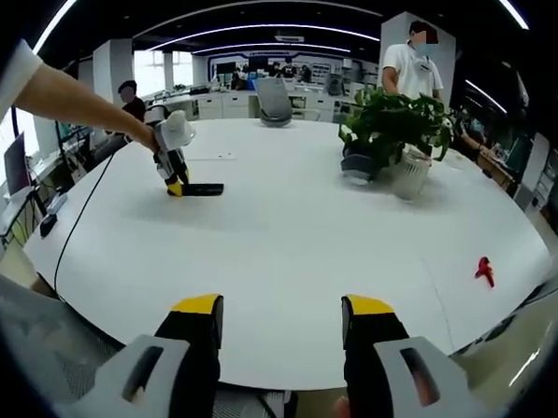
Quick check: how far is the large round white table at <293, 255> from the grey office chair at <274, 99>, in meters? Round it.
1.53 m
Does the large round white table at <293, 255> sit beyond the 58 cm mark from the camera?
no
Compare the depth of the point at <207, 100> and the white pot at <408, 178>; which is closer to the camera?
the white pot at <408, 178>
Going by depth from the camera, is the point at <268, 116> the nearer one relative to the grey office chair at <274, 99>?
yes
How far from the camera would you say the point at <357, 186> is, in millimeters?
501 mm
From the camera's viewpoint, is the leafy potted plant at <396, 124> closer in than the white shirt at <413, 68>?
yes
